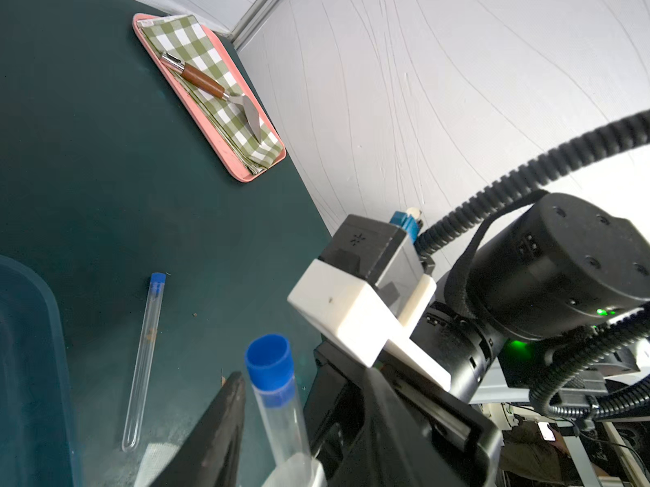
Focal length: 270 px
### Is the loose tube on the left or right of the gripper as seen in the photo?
left

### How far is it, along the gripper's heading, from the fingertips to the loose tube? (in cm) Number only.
13.4

